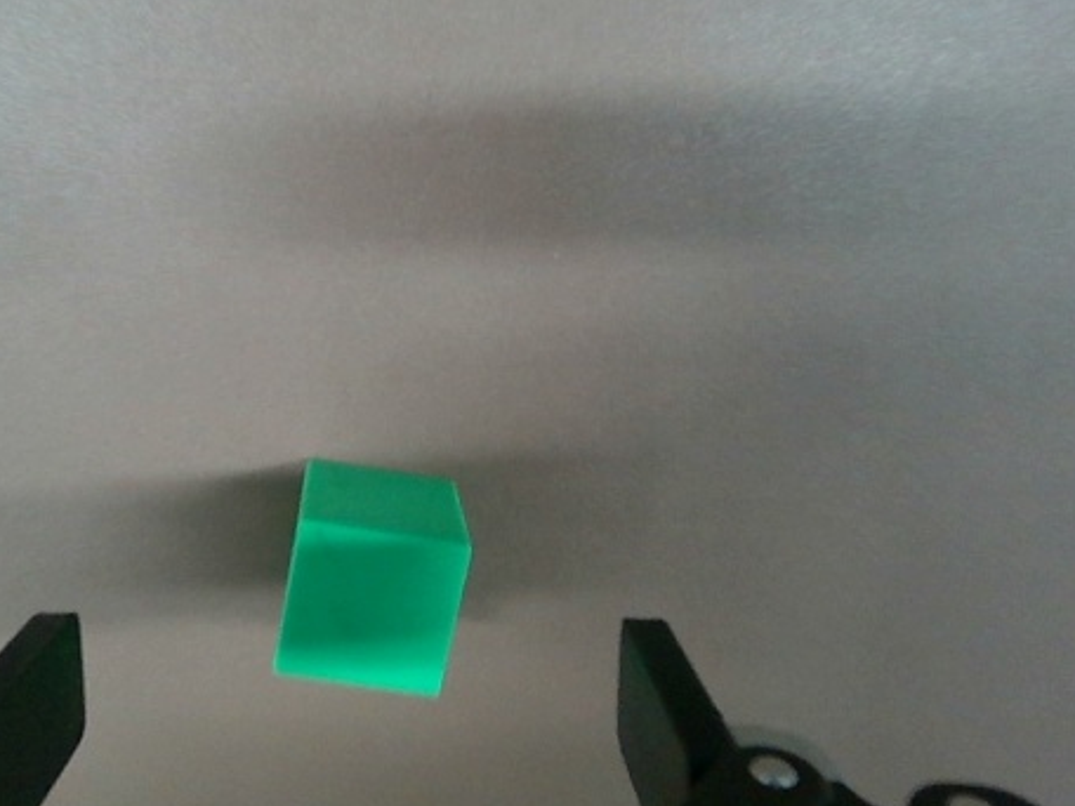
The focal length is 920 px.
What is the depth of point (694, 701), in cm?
12.1
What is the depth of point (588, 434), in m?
0.195
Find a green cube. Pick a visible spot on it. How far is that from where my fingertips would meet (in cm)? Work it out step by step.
Where the fingertips would meet: pixel (353, 676), depth ~ 16.4 cm
Green cube: pixel (373, 578), depth ~ 16.5 cm
Ahead = object depth - fingertip depth = 16.5 - 16.4 = 0.1 cm
Right of the fingertips ~ 0.4 cm
Down from the fingertips ~ -1.8 cm
Distance = sqrt(ahead**2 + right**2 + down**2) = sqrt(0.1**2 + 0.4**2 + (-1.8)**2) = 1.8 cm
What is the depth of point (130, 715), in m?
0.200
